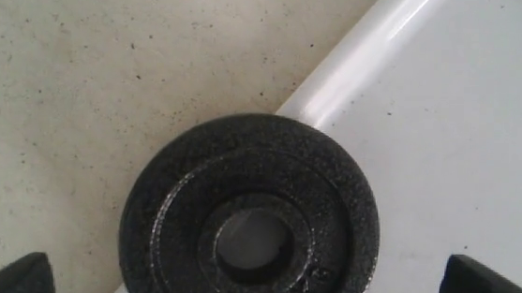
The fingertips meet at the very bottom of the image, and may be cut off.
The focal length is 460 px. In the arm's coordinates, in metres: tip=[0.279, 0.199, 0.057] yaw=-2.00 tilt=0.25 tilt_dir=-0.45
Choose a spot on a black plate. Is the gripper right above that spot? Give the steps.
Black plate: at (249, 240)
Going straight down, the gripper lands at: (247, 233)
Offset right in the picture ≈ 0.001 m
Offset up in the picture ≈ -0.003 m
Picture right, in the arm's axes = (cos(yaw), sin(yaw)) = (cos(-2.00), sin(-2.00)) = (-0.416, -0.909)
Picture up, in the arm's axes = (-sin(yaw), cos(yaw)) = (0.909, -0.416)
Move = offset right · picture right + offset up · picture up = 0.001 · (-0.416, -0.909) + (-0.003) · (0.909, -0.416) = (-0.003, 0.000) m
New position = tip + move = (0.279, 0.199) + (-0.003, 0.000) = (0.276, 0.199) m
Distance to move = √((-0.003)² + 0.000²) = 0.003 m
Lined up (within 0.02 m)? 0.003 < 0.02, so yes
